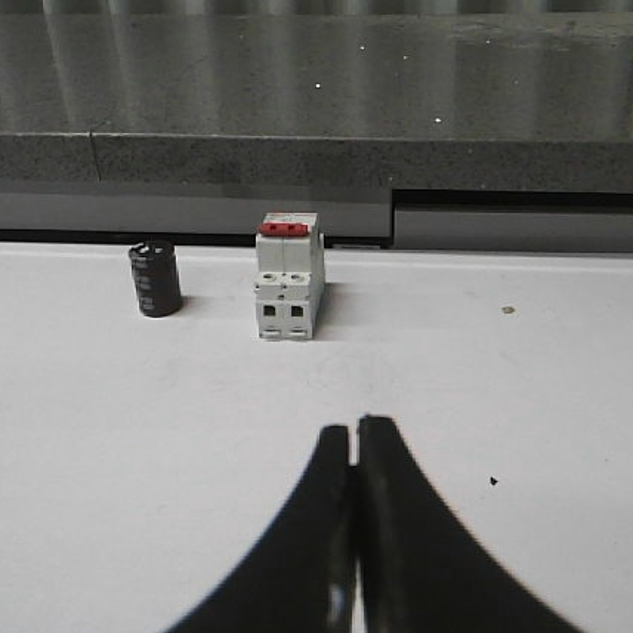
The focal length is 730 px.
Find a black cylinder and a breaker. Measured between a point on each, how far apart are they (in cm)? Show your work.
Black cylinder: pixel (151, 258), depth ≈ 48.5 cm
Breaker: pixel (289, 243), depth ≈ 45.6 cm
Difference across the image ≈ 9.4 cm
Depth difference = 48.5 − 45.6 = 2.9 cm
Straight-line distance = √(difference across the image² + depth difference²) = √(9.4² + 2.9²) = 9.8 cm
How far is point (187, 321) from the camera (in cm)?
49.9
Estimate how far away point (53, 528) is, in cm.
34.0
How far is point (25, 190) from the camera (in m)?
0.593
